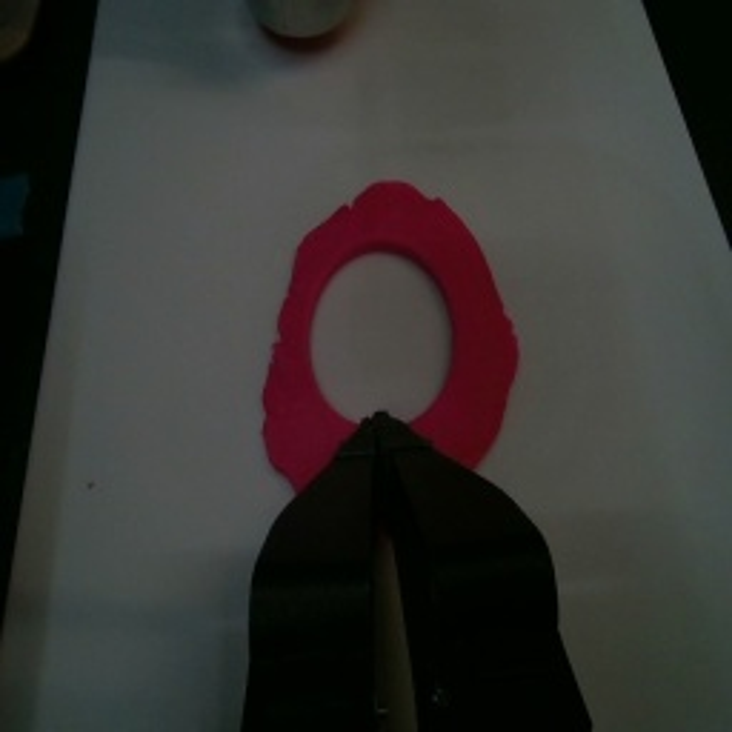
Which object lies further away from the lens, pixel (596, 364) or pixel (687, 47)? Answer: Pixel (687, 47).
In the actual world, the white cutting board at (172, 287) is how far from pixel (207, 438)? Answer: About 0.045 m.
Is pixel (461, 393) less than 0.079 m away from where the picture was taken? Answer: No.
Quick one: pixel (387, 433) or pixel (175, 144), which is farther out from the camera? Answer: Pixel (175, 144).
